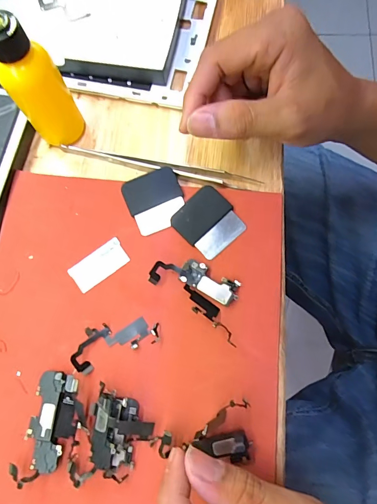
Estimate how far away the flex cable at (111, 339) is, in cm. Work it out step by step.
Opposite edges: (71, 364), (158, 323)
Actual span across the view ~ 6.1 cm
Apparent span = sqrt((158 - 71)**2 + (364 - 323)**2) = 96 px
Focal length ~ 340 px
Depth = focal length * actual span / apparent span = 340 * 6.1 / 96 = 21.6 cm
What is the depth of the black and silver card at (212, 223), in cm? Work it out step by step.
Opposite edges: (187, 200), (230, 244)
Actual span across the view ~ 4.2 cm
Apparent span = sqrt((230 - 187)**2 + (244 - 200)**2) = 62 px
Depth = focal length * actual span / apparent span = 340 * 4.2 / 62 = 23.0 cm
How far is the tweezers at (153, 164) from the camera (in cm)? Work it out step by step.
Opposite edges: (61, 149), (263, 183)
Actual span across the view ~ 14.9 cm
Apparent span = sqrt((263 - 61)**2 + (183 - 149)**2) = 205 px
Depth = focal length * actual span / apparent span = 340 * 14.9 / 205 = 24.7 cm
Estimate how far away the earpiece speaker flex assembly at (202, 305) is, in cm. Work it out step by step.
Opposite edges: (148, 278), (235, 345)
Actual span across the view ~ 7.2 cm
Apparent span = sqrt((235 - 148)**2 + (345 - 278)**2) = 110 px
Depth = focal length * actual span / apparent span = 340 * 7.2 / 110 = 22.3 cm
